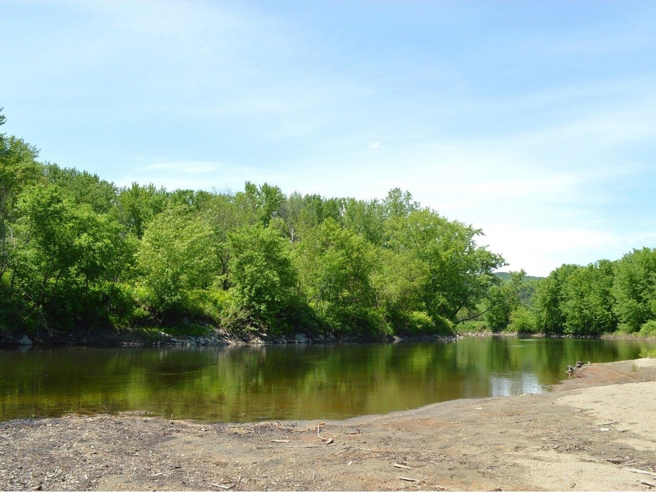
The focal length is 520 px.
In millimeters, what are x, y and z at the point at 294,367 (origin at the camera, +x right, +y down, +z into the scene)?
(-2152, 7770, 33094)

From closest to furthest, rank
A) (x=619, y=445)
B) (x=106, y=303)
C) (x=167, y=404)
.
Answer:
(x=619, y=445)
(x=167, y=404)
(x=106, y=303)

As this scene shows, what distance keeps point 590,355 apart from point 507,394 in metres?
30.7

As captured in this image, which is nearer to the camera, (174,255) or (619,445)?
(619,445)

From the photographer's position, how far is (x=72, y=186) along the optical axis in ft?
245

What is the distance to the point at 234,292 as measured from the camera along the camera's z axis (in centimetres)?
5594

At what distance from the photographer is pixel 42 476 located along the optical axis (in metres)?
9.24

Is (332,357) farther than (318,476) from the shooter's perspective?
Yes

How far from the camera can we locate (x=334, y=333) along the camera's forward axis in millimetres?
64750

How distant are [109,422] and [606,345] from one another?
230 feet

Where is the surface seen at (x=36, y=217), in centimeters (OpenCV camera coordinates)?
(-2203, -219, 3903)

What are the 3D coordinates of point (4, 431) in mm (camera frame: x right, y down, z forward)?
(-7951, 4559, 12703)

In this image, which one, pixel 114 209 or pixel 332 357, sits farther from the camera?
pixel 114 209

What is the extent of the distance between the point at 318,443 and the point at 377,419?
5126mm

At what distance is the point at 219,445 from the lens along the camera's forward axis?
12.0 metres

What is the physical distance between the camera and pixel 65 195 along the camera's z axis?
4584cm

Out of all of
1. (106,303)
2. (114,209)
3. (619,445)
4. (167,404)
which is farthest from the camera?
(114,209)

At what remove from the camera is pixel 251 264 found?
185 feet

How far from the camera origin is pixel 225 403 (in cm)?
1944

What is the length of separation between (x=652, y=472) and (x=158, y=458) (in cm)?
961

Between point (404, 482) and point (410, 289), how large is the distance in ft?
219

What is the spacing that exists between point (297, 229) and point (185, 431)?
65152mm

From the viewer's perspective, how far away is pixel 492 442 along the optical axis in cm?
1263
